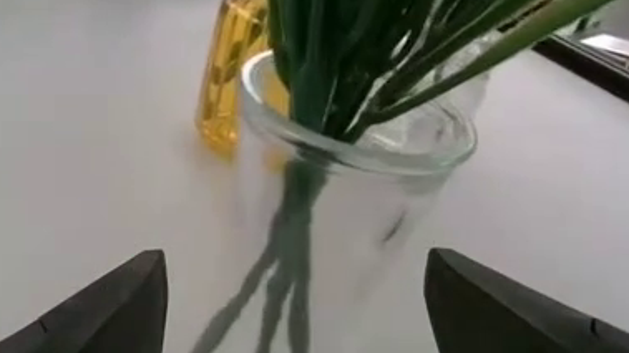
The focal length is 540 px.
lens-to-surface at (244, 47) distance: 285 millimeters.
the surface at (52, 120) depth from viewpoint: 327 millimeters.
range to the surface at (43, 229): 255 millimeters.
